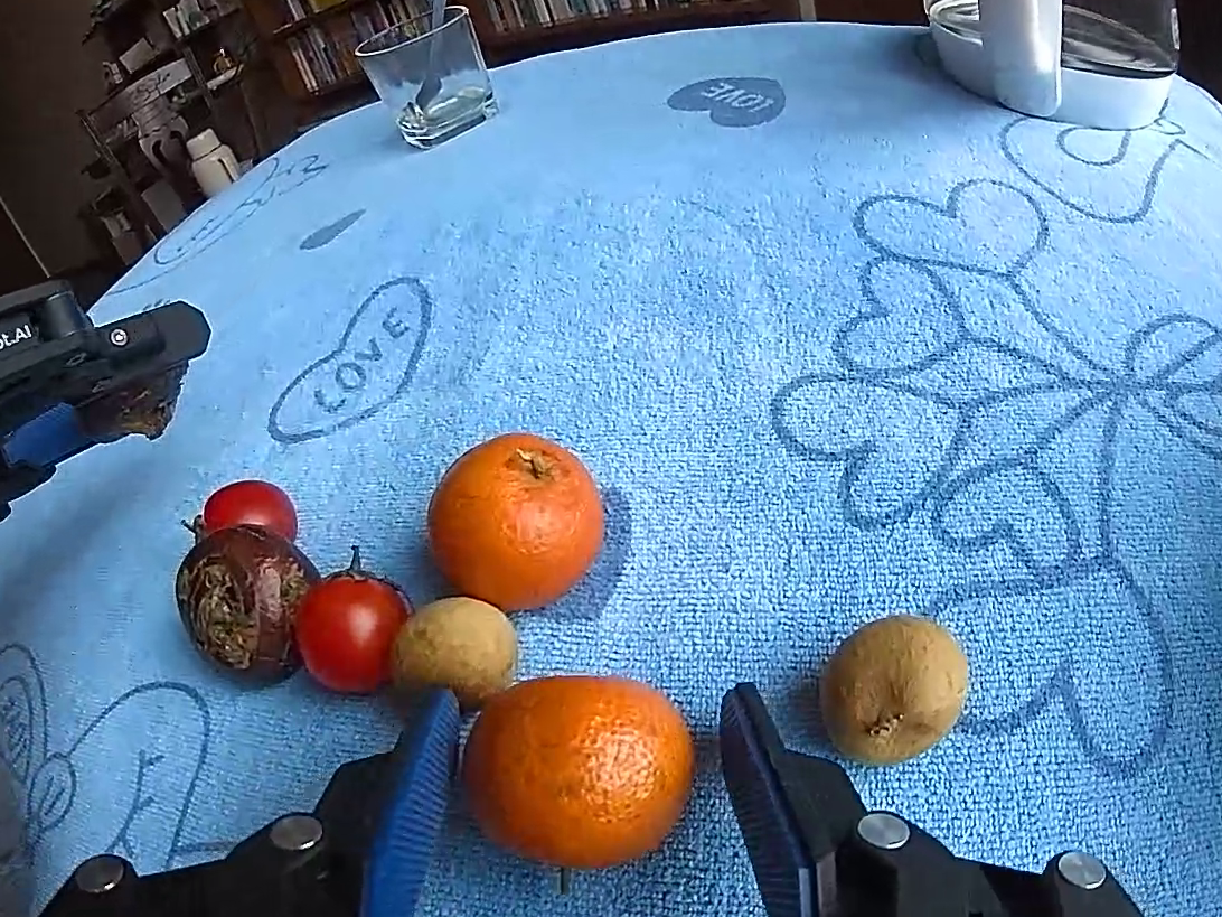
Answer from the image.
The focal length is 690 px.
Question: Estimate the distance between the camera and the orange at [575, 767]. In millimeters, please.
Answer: 99

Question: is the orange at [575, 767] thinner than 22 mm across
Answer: No.

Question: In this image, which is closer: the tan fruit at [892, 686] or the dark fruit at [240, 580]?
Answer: tan fruit

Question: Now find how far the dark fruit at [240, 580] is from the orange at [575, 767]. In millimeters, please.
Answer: 99

